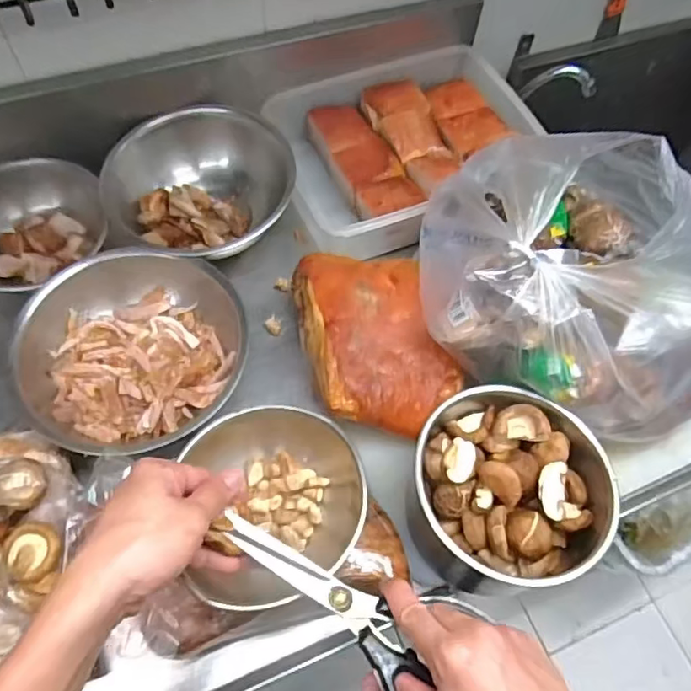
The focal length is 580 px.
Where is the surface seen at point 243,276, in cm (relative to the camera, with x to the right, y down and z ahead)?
(-13.2, -9.0, 75.2)

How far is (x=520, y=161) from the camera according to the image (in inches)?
22.93

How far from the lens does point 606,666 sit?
1317mm

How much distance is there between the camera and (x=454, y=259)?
0.62m

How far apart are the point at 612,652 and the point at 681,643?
16.8 cm

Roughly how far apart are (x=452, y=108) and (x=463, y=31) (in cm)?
11.3

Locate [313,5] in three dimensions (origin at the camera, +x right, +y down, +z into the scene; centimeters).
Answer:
(-4.3, -45.2, 76.8)

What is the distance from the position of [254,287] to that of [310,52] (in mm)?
351

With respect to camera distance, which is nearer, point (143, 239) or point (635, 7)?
point (143, 239)

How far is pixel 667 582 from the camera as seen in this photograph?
4.574ft

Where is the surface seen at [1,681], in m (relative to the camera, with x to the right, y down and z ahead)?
(-0.187, 0.183, 0.314)

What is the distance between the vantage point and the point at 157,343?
66.6cm

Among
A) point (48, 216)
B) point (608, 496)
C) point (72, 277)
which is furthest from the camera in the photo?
point (48, 216)

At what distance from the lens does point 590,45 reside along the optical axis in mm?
996

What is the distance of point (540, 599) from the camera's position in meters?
1.35

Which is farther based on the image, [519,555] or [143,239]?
[143,239]

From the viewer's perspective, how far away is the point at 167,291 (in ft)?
2.33

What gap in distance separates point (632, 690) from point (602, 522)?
1.10 m

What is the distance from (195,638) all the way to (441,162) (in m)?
0.64

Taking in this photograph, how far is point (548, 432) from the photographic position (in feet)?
1.75

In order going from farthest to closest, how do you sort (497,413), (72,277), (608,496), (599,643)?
(599,643) → (72,277) → (497,413) → (608,496)

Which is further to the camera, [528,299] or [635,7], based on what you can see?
[635,7]

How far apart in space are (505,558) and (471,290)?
248mm
